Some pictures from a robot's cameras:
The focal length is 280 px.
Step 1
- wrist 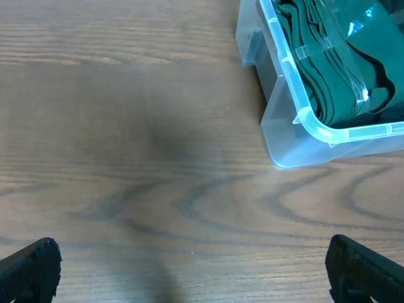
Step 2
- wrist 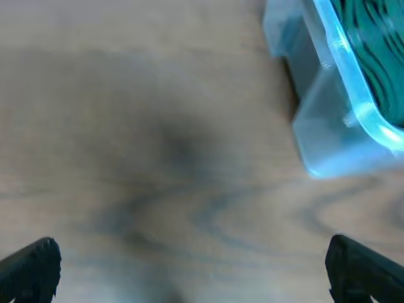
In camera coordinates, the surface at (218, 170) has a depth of 31 centimetres.
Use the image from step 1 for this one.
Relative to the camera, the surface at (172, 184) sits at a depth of 35 centimetres.
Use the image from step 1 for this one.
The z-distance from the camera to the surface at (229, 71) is 42 centimetres.
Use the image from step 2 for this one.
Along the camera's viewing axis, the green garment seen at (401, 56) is 23 centimetres out.
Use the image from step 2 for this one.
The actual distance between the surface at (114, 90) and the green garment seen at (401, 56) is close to 29 centimetres.
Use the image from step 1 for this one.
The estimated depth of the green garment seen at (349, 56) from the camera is 29 centimetres.
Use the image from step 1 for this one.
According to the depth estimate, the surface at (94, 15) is 44 centimetres from the camera.
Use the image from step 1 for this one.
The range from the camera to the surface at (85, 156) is 35 centimetres.
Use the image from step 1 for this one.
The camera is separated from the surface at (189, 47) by 43 centimetres.
